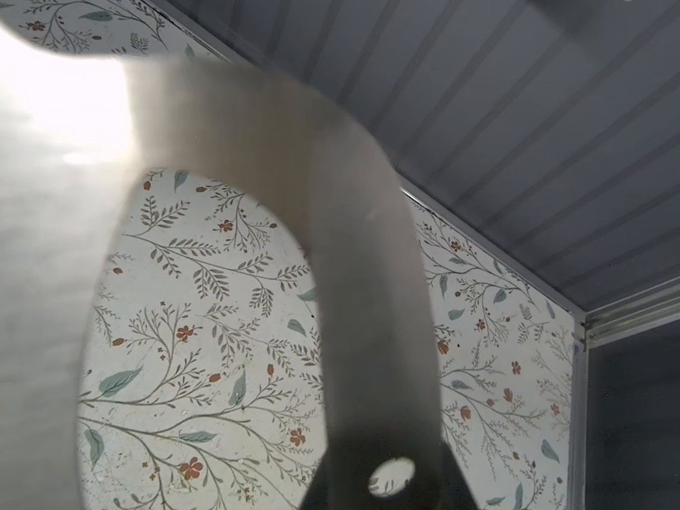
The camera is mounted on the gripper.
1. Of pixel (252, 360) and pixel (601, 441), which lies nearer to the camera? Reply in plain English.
The nearer one is pixel (252, 360).
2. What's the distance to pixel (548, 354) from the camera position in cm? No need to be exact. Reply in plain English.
I'd estimate 56 cm.
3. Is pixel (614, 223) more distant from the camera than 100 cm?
No
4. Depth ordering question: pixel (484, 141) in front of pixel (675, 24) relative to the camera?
No
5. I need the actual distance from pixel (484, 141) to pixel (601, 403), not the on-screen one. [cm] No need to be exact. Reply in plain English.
Close to 42 cm.
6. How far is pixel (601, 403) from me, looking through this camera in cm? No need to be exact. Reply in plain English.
Roughly 59 cm.
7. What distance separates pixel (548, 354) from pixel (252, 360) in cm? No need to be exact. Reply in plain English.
Around 41 cm.
